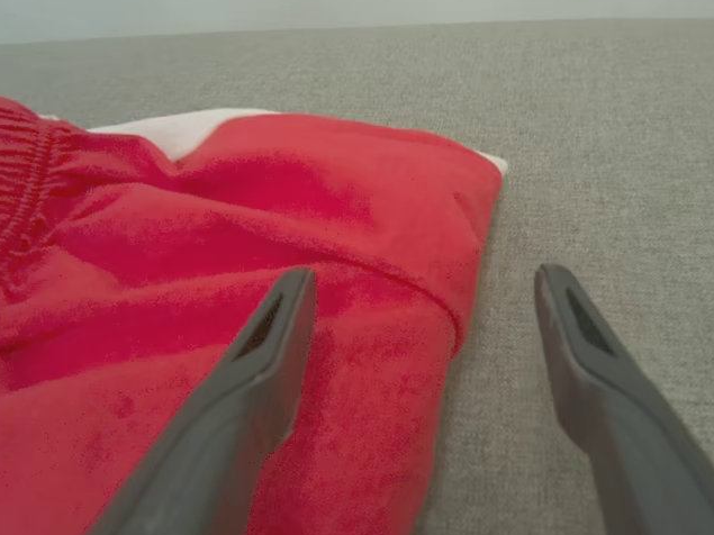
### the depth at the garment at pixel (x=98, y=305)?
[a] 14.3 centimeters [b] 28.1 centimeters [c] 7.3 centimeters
[a] 14.3 centimeters

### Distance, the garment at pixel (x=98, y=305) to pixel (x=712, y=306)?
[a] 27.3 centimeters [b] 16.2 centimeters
[b] 16.2 centimeters

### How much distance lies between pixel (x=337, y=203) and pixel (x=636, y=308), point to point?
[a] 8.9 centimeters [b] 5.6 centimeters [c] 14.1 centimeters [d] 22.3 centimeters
[a] 8.9 centimeters

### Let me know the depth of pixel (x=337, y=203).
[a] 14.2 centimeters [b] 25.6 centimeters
[a] 14.2 centimeters

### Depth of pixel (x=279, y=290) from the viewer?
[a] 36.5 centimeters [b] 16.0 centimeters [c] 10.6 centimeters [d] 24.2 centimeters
[c] 10.6 centimeters

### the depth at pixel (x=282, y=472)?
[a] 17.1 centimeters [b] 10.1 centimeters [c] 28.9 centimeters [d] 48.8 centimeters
[b] 10.1 centimeters

